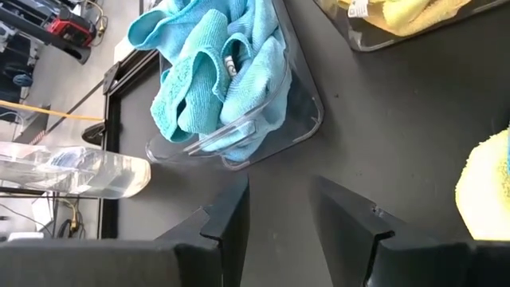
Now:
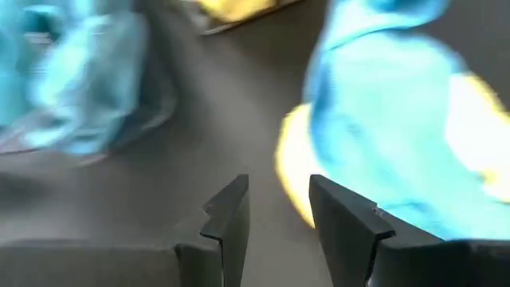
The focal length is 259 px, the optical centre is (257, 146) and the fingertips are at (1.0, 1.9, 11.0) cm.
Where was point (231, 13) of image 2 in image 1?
[399, 29]
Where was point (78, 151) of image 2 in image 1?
[233, 158]
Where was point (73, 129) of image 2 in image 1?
[239, 140]
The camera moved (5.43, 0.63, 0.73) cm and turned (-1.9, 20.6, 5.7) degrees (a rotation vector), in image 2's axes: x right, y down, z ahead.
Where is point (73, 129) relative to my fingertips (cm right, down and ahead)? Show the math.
In image 1: (239, 140)
Lens distortion: small
Without the rotation = (239, 140) rotated by (1.9, -20.6, -5.7) degrees = (138, 137)
Shift in x = 138 - 73 = 65 px
Pixels from centre = 138 - 257 = -119 px
Depth = (focal length · move right - pixels from centre · move ahead) / shift = (259 · 5.43 - (-119) · 0.73) / 65 = (1406.37 - (-86.87)) / 65 = 1493.24 / 65 = 23.0 cm
Right of the camera ≈ -16.5 cm
Down from the camera ≈ -1.5 cm
From the fingertips = (right, down, depth) - fingertips = (-16.5, -1.5, 23.0) - (1.0, 1.9, 11.0) = (-17.5, -3.4, 12.0) cm
Is that point where the fingertips would close? no
